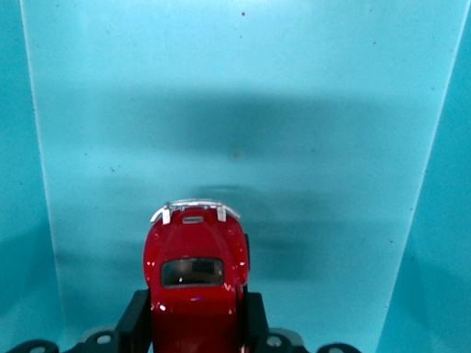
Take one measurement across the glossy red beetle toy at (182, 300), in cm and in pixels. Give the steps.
True span ≈ 3.7 cm
Edges: (151, 300), (242, 300)
Span in pixels = 242 - 151 = 91 px
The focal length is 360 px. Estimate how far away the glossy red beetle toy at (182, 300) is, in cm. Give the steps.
Depth = focal length * true span / span in pixels = 360 * 3.7 / 91 = 14.6 cm
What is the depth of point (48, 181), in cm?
20.4
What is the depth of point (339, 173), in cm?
20.2
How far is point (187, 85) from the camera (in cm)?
18.5
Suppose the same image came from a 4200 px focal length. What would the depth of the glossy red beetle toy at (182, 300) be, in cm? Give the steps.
Depth = focal length * true span / span in pixels = 4200 * 3.7 / 91 = 170.8 cm
